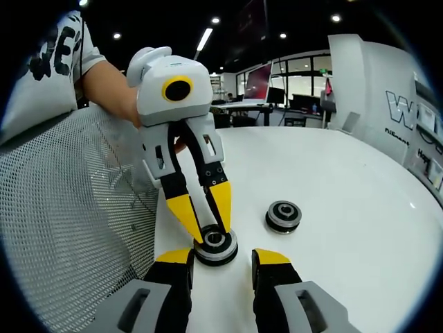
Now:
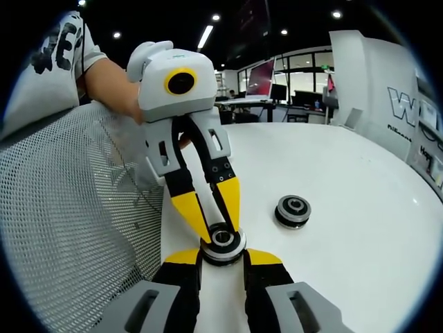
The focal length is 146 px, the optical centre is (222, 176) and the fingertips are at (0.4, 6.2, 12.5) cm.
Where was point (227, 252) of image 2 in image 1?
[219, 253]
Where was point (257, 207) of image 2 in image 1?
[248, 211]
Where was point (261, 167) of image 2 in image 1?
[254, 171]
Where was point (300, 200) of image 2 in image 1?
[290, 205]
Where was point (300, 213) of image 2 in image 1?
[291, 218]
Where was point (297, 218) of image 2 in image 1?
[288, 223]
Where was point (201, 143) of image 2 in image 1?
[195, 148]
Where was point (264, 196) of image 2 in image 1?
[255, 200]
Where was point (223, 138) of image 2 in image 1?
[216, 143]
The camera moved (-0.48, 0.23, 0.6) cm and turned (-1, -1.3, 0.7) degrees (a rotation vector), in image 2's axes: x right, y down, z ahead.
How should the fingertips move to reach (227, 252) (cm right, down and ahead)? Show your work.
In image 1: (219, 253)
Lens distortion: small
Corrected for the turn = (219, 253) rotated by (1, 1.3, -0.7) degrees = (223, 250)
Disparity in x = 223 - 227 = -4 px, too small to triangulate
Depth by eye ≈ 11.3 cm
Right of the camera ≈ 0.5 cm
Down from the camera ≈ 6.5 cm
Offset = (right, down, depth) - fingertips = (0.5, 6.5, 11.3) - (0.4, 6.2, 12.5) = (0.1, 0.3, -1.2) cm
Between the fingers? yes
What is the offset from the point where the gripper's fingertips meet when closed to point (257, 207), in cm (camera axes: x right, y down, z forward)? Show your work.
In image 1: (248, 211)
Lens distortion: small
Corrected for the turn = (248, 211) rotated by (1, 1.3, -0.7) degrees = (252, 208)
Disparity in x = 252 - 257 = -5 px, too small to triangulate
Depth by eye ≈ 17.8 cm
Right of the camera = (x - centre x) · depth / focal length = (257 - 222) · 17.8 / 146 = 4.3 cm
Down from the camera = (y - centre y) · depth / focal length = (207 - 176) · 17.8 / 146 = 3.8 cm
Offset = (right, down, depth) - fingertips = (4.3, 3.8, 17.8) - (0.4, 6.2, 12.5) = (3.9, -2.4, 5.3) cm
Between the fingers? no
